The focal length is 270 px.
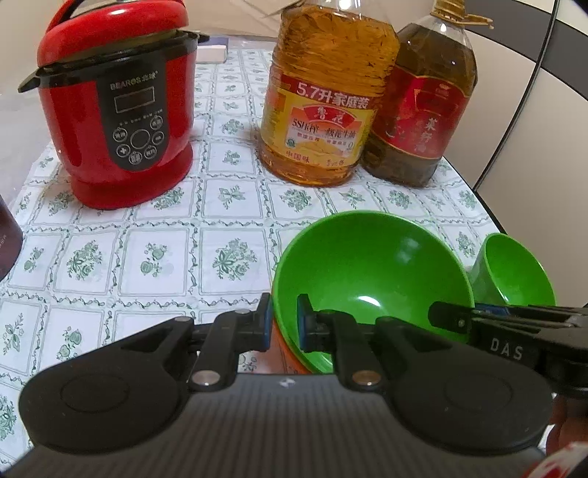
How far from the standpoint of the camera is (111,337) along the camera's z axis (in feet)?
0.68

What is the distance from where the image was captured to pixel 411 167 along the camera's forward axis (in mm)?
427

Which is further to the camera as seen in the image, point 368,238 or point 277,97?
point 277,97

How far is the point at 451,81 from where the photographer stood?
0.30m

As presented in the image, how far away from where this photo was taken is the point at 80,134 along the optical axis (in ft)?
0.73

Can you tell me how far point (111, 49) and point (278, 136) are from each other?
257mm

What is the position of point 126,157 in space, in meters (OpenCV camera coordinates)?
(-0.182, -0.087, 0.266)

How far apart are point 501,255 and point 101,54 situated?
53.6cm

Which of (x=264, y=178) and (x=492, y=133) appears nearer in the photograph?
(x=264, y=178)

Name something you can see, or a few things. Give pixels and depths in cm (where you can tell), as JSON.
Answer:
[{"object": "orange bowl", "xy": [290, 355]}, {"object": "red electric cooker", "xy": [117, 110], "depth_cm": 22.1}, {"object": "smaller green bowl", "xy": [515, 272], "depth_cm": 28.9}, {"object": "large green bowl", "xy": [371, 265], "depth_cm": 23.7}]

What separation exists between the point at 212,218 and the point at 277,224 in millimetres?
80

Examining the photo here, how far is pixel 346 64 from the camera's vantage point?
282 mm

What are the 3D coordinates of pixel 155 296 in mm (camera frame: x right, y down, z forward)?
(-130, 63, 246)

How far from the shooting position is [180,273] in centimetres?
26.8

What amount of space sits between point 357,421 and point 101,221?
1.170 ft

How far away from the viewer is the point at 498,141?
1.03 metres

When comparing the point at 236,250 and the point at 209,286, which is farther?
the point at 236,250

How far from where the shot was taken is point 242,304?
0.26 meters
